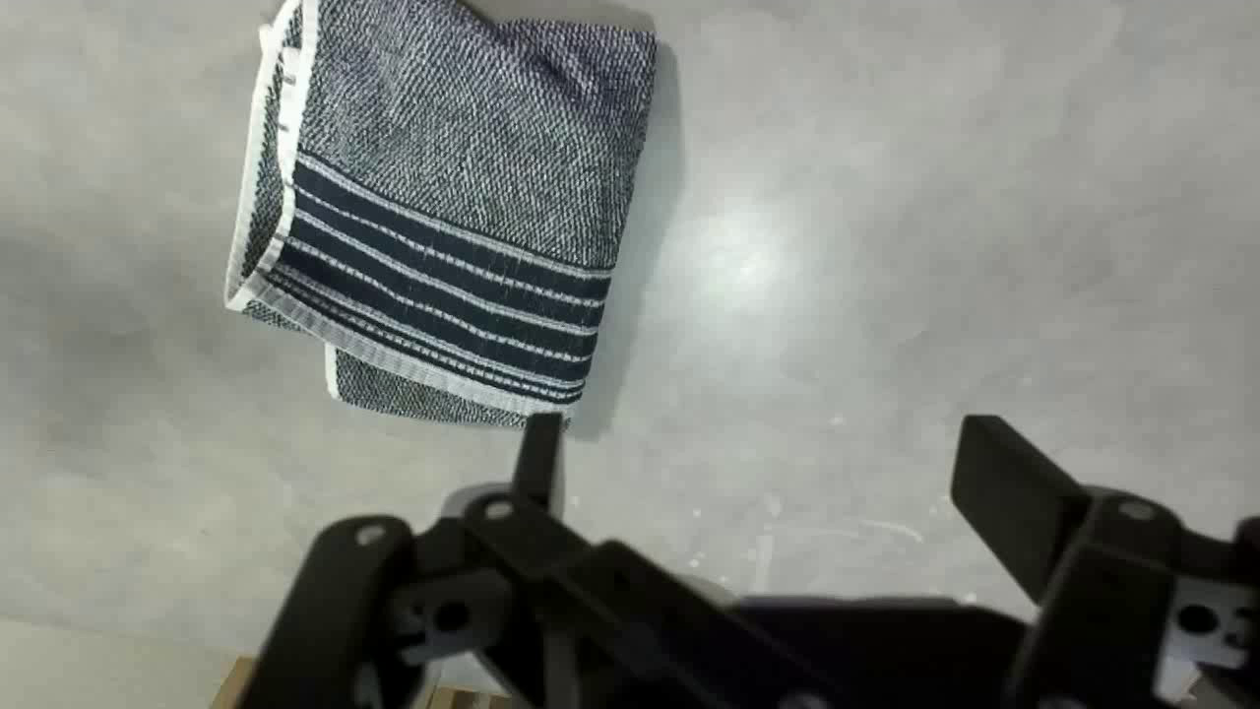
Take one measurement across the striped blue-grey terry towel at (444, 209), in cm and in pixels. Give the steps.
True size ≈ 23.7 cm
Opposite edges: (243, 177), (619, 238)
Size in the image = √((619 − 243)² + (238 − 177)²) = 381 px
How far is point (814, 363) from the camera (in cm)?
48.7
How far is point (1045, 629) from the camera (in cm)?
8.1
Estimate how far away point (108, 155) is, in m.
0.451
